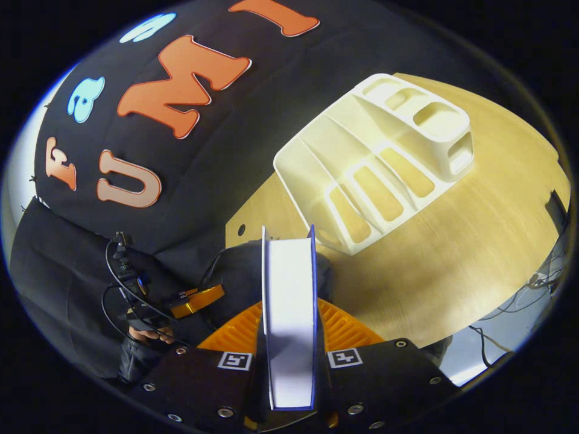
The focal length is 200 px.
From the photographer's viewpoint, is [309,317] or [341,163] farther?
[341,163]

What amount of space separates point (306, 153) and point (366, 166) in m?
0.15

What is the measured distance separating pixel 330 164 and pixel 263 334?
0.42 metres

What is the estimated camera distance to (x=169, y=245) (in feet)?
3.03

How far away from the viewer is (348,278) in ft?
1.23

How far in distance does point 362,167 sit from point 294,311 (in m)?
0.43

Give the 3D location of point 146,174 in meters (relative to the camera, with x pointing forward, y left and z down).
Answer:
(0.553, 0.522, -0.183)

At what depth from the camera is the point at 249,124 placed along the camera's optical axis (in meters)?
0.55

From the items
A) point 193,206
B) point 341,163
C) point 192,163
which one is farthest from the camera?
point 193,206

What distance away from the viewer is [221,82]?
39.3 centimetres

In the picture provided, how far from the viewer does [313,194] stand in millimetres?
441

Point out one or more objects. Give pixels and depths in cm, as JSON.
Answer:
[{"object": "book", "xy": [289, 313], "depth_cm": 10.8}]

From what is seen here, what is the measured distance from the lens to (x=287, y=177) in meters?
0.40

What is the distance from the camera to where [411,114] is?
219 millimetres

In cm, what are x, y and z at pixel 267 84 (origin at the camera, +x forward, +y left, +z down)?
(44.0, 6.0, -44.4)

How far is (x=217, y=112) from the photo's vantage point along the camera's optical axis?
475 mm

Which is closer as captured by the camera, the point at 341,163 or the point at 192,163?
the point at 341,163

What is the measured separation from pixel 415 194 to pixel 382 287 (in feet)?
0.71
